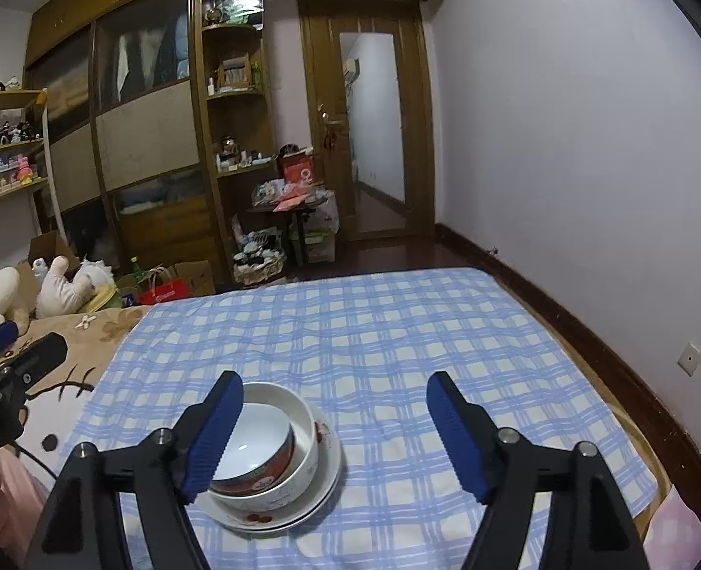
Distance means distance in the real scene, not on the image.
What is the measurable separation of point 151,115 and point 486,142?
1903mm

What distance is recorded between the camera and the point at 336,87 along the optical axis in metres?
1.79

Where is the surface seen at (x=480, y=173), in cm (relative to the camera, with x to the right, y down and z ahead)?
(82.3, -70.8, 168.1)

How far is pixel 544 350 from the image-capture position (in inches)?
17.31

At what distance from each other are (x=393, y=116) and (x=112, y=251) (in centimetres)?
221.2

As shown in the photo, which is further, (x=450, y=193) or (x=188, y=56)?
(x=450, y=193)

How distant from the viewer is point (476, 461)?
6.5cm

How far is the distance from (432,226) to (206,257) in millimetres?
1730

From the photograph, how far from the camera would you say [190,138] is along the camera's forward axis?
4.159 ft

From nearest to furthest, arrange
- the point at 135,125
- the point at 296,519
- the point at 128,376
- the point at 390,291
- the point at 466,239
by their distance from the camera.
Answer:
the point at 296,519, the point at 128,376, the point at 390,291, the point at 135,125, the point at 466,239

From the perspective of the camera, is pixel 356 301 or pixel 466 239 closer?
pixel 356 301

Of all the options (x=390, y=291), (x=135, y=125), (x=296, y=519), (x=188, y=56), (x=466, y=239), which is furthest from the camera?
(x=466, y=239)

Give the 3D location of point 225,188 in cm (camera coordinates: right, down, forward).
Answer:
(-67.6, -53.8, 149.1)

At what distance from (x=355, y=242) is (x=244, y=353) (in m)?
1.93

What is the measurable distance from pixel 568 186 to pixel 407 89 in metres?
1.43

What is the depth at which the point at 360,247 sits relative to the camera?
88.13 inches

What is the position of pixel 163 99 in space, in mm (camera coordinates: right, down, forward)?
(-968, -1000, 1130)

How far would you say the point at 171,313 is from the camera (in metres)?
0.64

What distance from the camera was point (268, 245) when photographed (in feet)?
5.50

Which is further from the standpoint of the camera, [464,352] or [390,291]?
[390,291]

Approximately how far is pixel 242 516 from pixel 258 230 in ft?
5.62

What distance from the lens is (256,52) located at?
130.2 centimetres

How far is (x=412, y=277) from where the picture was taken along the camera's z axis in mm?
696
